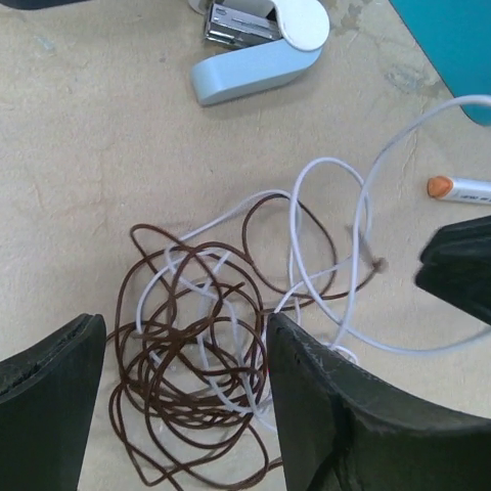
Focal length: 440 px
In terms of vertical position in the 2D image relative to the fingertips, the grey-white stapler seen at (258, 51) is further up.
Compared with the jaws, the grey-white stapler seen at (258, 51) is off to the right.
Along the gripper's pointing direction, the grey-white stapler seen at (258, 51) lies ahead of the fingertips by 11.6 centimetres.
